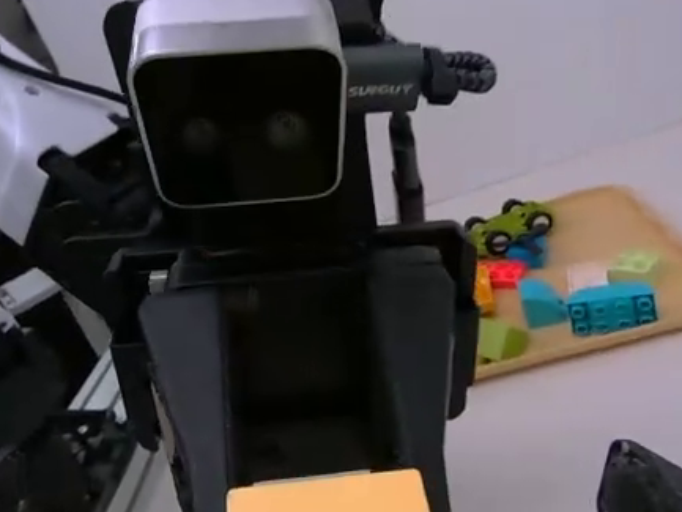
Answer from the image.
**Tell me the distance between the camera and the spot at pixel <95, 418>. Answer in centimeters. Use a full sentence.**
The camera sees the spot at pixel <95, 418> at a depth of 55 centimetres.

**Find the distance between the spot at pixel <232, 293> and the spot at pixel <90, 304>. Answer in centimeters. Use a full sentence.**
From the spot at pixel <232, 293> to the spot at pixel <90, 304> it is 14 centimetres.

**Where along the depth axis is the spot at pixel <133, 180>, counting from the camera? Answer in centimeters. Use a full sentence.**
The spot at pixel <133, 180> is at a depth of 27 centimetres.

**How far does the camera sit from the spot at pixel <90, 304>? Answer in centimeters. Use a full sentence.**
The distance from the camera to the spot at pixel <90, 304> is 27 centimetres.

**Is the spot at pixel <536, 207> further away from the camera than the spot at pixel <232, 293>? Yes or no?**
Yes.

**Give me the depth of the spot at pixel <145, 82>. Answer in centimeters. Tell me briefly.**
The spot at pixel <145, 82> sits 12 centimetres from the camera.

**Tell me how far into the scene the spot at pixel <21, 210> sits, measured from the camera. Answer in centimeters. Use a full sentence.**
The camera is separated from the spot at pixel <21, 210> by 26 centimetres.

